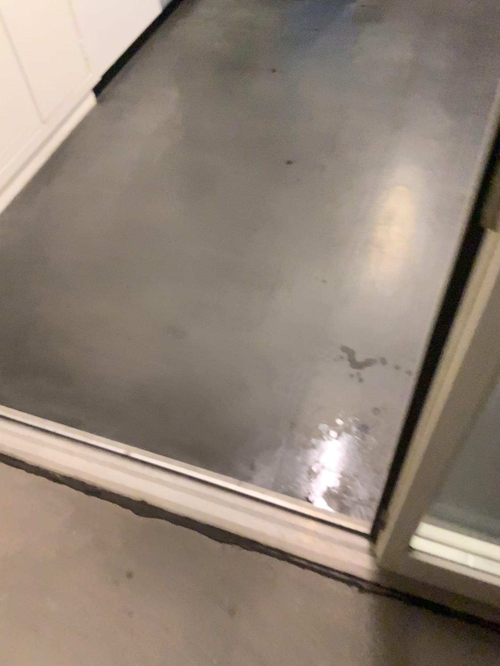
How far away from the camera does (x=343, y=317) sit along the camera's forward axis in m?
1.52

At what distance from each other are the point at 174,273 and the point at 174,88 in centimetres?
106

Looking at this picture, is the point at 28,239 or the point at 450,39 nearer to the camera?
the point at 28,239

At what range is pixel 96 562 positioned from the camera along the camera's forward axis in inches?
45.1

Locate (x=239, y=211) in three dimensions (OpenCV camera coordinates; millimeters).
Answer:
(-30, -375, 1814)

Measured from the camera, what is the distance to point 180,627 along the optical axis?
106 centimetres

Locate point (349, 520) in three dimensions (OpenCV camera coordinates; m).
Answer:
(0.21, 0.40, 1.16)

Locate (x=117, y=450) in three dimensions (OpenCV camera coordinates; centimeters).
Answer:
(-30, 28, 127)

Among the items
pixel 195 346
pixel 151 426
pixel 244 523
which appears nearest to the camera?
pixel 244 523

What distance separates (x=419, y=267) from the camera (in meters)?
1.61

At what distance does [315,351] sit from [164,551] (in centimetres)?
61

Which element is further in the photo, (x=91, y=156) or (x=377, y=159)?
(x=91, y=156)

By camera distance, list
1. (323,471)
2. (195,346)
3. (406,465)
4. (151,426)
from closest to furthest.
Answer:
1. (406,465)
2. (323,471)
3. (151,426)
4. (195,346)

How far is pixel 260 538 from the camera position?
3.75 feet

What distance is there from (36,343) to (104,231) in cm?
45

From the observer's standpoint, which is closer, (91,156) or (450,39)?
(91,156)

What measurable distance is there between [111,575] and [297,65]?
207cm

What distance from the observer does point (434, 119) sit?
204cm

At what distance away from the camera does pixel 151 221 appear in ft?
5.95

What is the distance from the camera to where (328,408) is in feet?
4.44

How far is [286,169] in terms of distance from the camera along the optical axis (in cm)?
193

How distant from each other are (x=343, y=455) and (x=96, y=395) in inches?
25.0

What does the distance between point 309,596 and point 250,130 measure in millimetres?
1615
